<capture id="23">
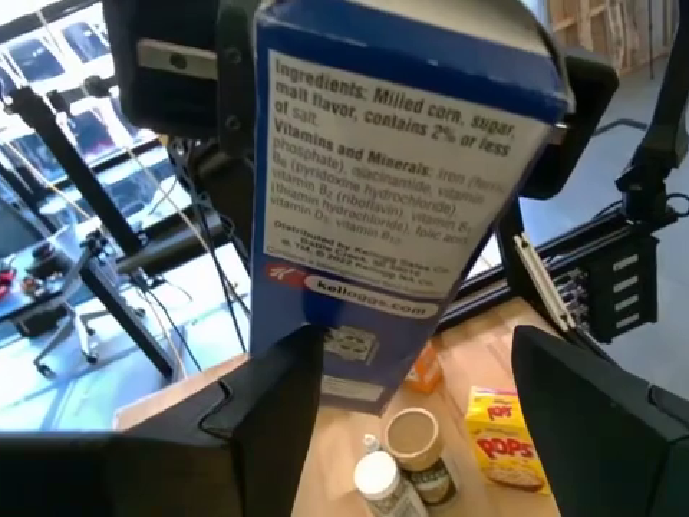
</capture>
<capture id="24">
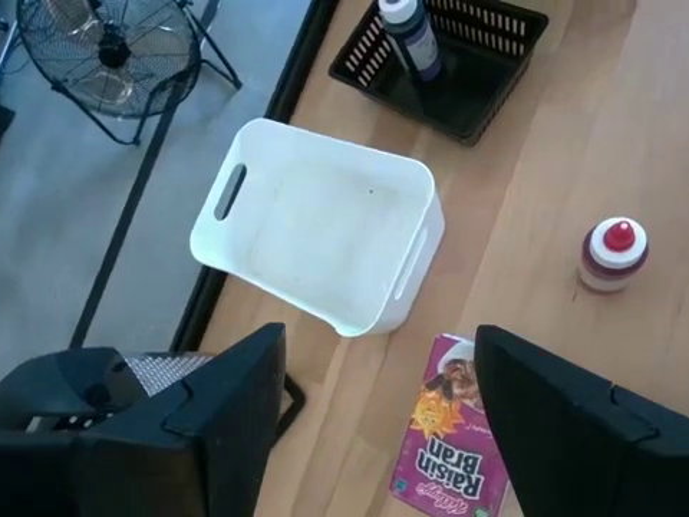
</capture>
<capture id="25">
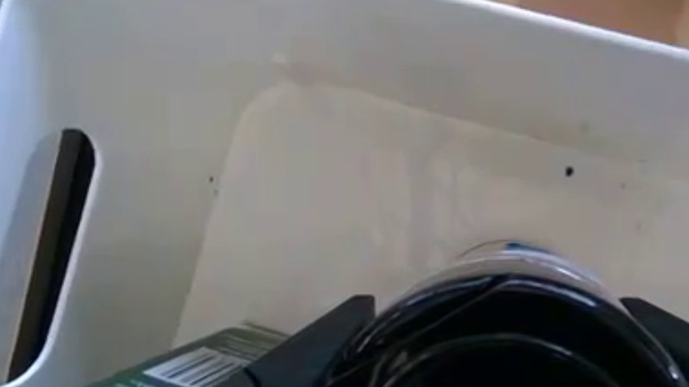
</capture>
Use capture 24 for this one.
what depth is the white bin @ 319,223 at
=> 45.2 centimeters.
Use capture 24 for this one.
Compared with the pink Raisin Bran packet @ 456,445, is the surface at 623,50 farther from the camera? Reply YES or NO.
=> YES.
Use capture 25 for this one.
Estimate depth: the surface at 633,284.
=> 15.5 centimeters.
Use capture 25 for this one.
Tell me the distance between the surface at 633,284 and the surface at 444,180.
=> 6.1 centimeters.
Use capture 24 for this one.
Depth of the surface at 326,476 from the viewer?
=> 39.8 centimeters.
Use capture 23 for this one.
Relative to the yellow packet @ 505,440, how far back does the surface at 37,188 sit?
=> 278.2 centimeters.
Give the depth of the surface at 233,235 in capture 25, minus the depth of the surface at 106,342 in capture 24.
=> -151.9 centimeters.
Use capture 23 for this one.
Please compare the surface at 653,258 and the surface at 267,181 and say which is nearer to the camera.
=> The surface at 267,181.
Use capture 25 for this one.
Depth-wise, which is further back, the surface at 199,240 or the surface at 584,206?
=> The surface at 199,240.
